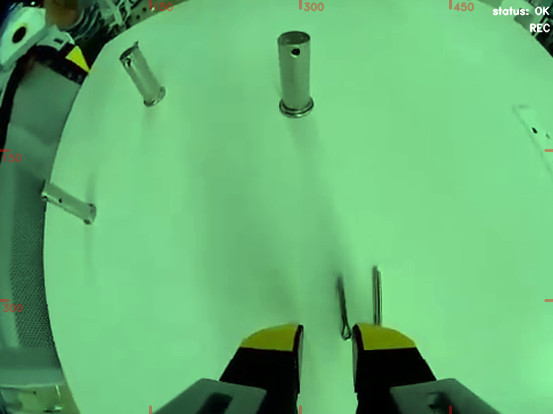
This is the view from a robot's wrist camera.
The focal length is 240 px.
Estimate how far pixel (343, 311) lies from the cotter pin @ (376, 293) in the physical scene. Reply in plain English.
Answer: approx 22mm
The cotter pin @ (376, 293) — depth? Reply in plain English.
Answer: It's 124mm away.
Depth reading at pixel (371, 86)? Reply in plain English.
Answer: 180mm or so.
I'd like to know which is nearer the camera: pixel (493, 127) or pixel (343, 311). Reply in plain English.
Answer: Pixel (343, 311) is closer.
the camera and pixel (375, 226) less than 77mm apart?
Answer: No
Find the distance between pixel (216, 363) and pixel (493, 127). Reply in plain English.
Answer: Roughly 307mm.
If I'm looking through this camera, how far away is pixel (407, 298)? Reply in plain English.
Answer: Around 121mm.
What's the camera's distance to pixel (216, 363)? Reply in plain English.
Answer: The depth is 122mm.
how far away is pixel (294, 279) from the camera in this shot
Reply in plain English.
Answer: That's 134mm.
